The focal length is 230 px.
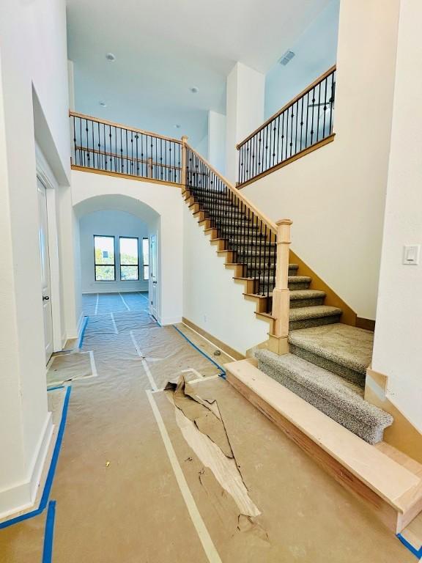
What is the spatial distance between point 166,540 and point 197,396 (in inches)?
46.1

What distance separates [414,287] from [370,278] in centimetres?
140

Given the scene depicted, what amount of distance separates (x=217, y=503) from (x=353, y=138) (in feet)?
12.2

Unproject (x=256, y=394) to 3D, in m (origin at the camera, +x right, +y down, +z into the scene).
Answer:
(0.42, 1.03, 2.11)

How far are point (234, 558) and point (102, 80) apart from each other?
26.6 ft

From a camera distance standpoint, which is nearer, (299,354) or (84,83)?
(299,354)

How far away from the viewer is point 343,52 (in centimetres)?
290

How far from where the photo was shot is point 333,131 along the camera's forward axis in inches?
118

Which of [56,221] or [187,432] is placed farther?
[56,221]

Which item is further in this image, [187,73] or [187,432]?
[187,73]

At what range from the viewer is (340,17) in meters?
3.00

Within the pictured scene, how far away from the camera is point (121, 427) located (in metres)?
1.87

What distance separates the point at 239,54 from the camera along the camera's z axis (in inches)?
192

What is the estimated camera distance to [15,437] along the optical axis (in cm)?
120

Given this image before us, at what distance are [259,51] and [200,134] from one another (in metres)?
3.42

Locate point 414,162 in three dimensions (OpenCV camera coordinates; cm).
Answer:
(117, -69, 133)

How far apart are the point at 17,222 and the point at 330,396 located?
2.27m

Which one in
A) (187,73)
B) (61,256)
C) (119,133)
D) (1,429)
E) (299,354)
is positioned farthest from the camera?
(119,133)

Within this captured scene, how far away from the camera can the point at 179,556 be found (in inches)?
41.2

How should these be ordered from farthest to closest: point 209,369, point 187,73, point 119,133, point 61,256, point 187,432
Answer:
point 119,133, point 187,73, point 61,256, point 209,369, point 187,432

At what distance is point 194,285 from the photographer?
4.33m

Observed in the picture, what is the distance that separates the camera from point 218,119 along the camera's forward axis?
22.1 feet

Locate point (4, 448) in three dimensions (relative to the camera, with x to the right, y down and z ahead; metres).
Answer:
(-1.05, 0.85, 1.18)
